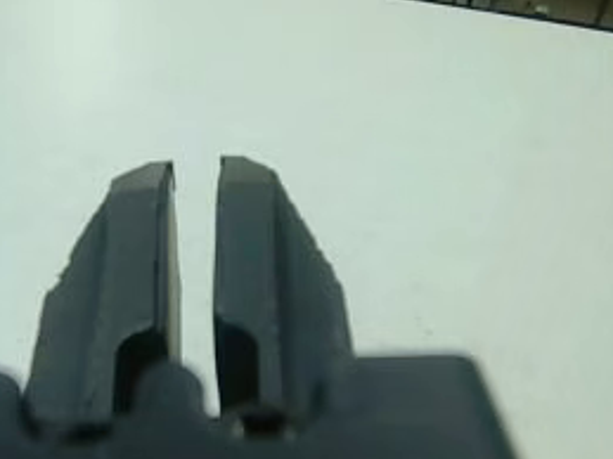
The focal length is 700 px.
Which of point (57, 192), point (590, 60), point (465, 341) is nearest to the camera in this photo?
point (465, 341)

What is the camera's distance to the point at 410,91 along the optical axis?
17.21 inches

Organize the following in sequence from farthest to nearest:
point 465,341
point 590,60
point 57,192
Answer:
point 590,60 > point 57,192 > point 465,341

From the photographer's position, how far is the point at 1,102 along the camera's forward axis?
37.7cm

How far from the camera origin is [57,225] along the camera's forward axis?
11.65 inches

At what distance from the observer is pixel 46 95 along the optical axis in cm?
38.7

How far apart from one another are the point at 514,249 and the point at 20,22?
36.2 cm

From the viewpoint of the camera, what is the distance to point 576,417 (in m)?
0.252

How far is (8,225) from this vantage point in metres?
0.292

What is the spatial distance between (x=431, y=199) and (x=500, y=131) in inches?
3.44

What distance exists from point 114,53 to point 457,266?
26.4 centimetres

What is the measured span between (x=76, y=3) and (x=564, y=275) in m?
0.387

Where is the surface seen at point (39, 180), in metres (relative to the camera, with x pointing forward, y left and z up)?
(0.322, 0.128, 0.023)

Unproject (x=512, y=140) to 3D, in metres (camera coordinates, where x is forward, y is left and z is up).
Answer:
(0.400, -0.109, 0.048)

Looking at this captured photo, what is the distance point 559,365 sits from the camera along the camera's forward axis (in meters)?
0.270

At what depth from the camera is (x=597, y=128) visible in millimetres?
421

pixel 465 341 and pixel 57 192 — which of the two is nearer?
pixel 465 341

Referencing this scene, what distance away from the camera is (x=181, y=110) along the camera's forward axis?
0.389 m

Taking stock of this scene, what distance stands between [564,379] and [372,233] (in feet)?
0.314

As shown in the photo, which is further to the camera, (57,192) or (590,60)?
(590,60)

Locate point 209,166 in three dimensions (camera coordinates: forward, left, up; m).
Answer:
(0.348, 0.048, 0.031)

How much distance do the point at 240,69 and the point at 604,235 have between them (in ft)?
0.735
